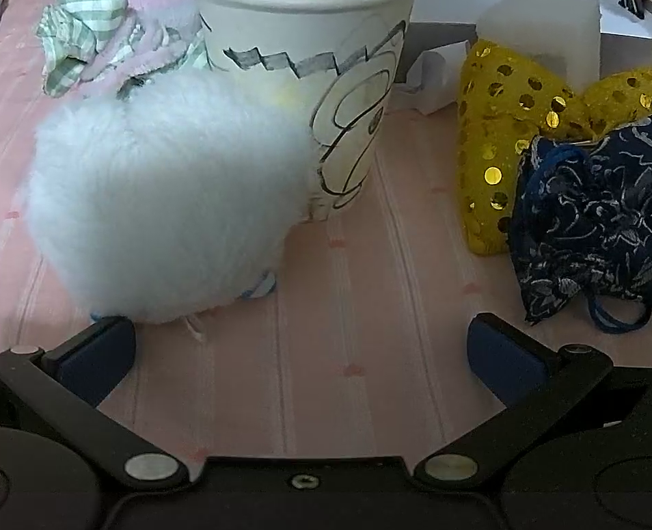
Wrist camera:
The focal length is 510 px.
From where this photo was taken, how far away is the surface at (482, 460)? Tell me briefly.
The surface at (482, 460) is at a depth of 66 mm.
Where along the depth axis is the surface at (573, 511), counting from the camera? Tell me briefly.
In camera coordinates, the surface at (573, 511) has a depth of 52 mm.
whether the surface at (445, 164) is farther from the viewer than the surface at (219, 50)
yes
Camera distance of the surface at (321, 44)? Tell me briefly.
Looking through the camera, the surface at (321, 44) is about 126 mm away.
Need depth of the surface at (367, 390) from the camera. Tell me briefly.
Along the camera's viewing axis, the surface at (367, 390) is 146 mm out.
